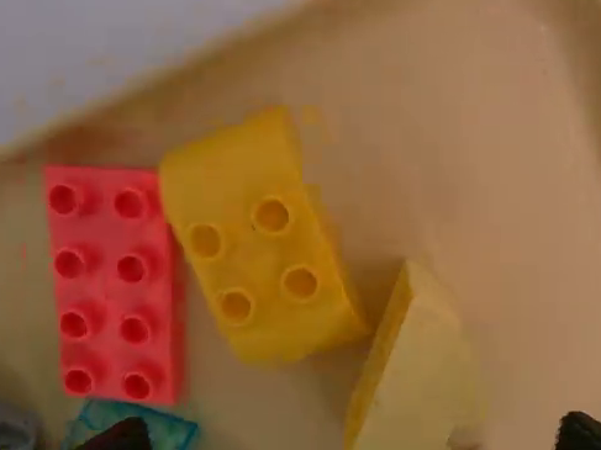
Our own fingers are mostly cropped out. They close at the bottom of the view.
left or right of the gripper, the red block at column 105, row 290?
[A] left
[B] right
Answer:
[A]
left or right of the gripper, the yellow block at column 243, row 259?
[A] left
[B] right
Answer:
[A]
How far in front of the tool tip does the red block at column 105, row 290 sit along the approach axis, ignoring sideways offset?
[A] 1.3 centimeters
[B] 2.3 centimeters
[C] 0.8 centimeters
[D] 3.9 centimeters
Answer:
[D]
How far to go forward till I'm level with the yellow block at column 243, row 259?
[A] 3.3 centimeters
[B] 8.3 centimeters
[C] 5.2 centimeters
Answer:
[A]
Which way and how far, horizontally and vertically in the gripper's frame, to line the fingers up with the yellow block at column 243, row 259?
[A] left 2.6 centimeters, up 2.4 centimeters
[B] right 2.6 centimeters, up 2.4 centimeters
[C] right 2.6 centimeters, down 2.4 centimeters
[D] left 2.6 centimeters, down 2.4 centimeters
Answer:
[A]
